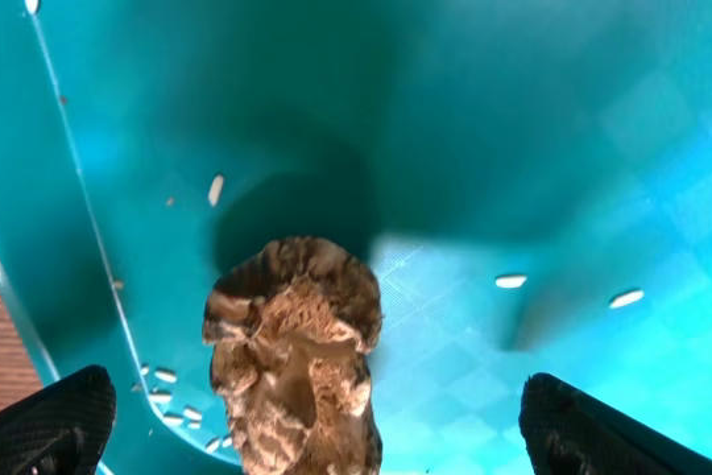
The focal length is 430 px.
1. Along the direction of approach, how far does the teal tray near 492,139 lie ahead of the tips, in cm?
1.0
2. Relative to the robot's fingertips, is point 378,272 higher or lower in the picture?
Higher.
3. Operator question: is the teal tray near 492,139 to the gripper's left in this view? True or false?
False.
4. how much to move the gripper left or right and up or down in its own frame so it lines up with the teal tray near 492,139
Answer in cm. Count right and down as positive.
[3.4, -5.3]
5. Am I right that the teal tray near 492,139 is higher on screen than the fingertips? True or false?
True.
